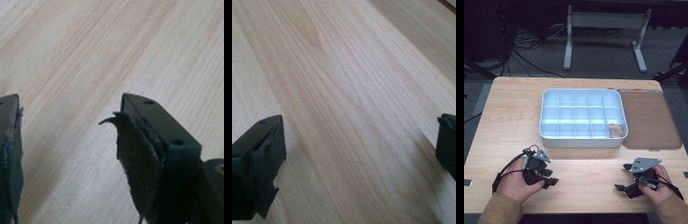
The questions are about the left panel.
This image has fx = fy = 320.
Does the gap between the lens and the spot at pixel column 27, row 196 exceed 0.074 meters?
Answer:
yes
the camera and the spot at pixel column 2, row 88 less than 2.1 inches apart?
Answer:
no
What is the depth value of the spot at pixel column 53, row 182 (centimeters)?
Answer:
Somewhere near 13.2 centimeters.
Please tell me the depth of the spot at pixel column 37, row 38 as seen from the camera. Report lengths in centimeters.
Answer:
Its depth is about 14.6 centimeters.
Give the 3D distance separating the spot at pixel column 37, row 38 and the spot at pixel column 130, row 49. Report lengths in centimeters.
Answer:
Just about 4.8 centimeters.
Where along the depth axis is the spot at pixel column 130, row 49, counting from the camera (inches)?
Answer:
Around 6.6 inches.
